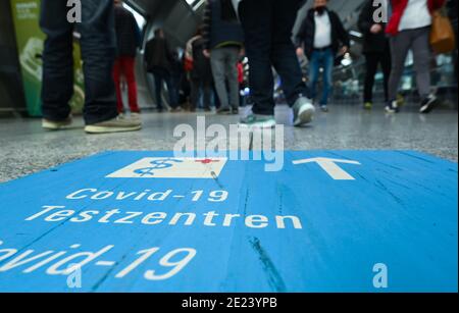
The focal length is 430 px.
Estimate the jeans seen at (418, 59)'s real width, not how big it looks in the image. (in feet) 1.4
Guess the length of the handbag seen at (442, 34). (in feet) 1.4
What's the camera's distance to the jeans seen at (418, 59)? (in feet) 15.7
